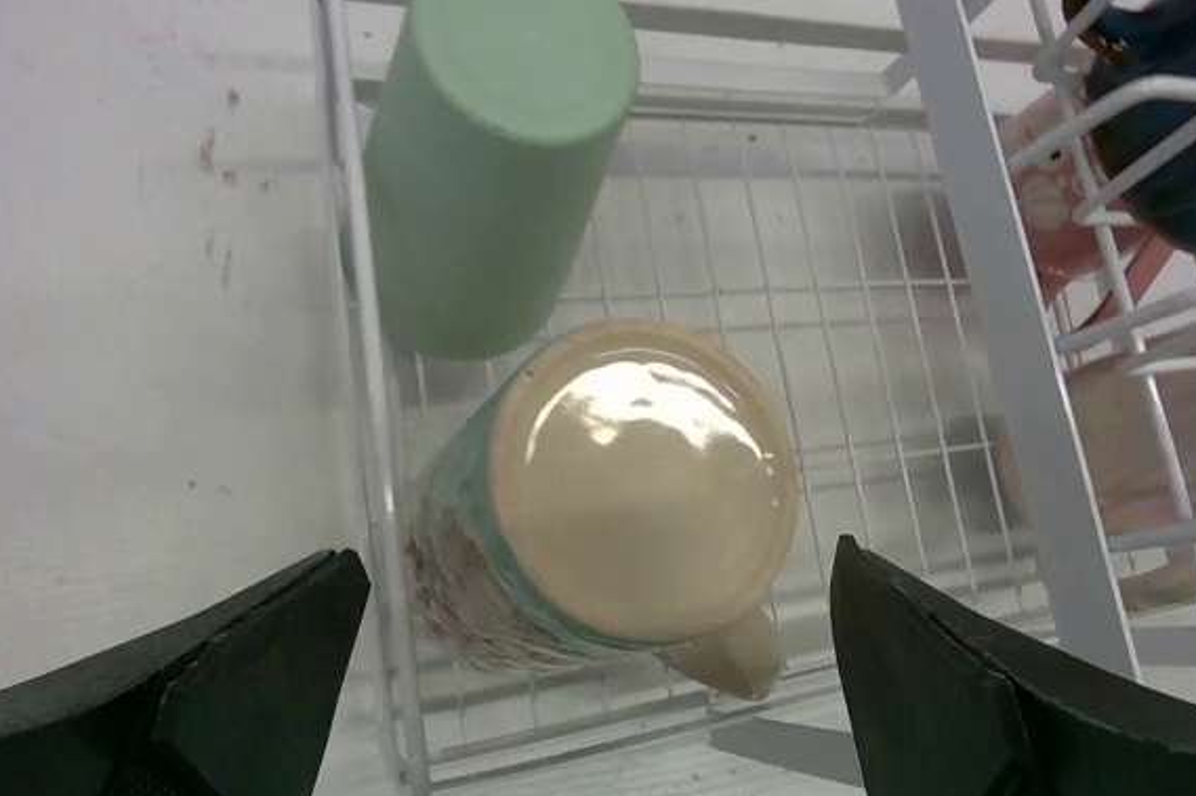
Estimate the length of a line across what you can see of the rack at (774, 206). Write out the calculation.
Actual size ≈ 29.3 cm
Opposite edges: (741, 13), (810, 701)
Apparent size = √((810 - 741)² + (701 - 13)²) = 691 px
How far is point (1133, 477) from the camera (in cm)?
34.2
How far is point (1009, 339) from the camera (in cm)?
16.3
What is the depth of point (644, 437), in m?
0.18
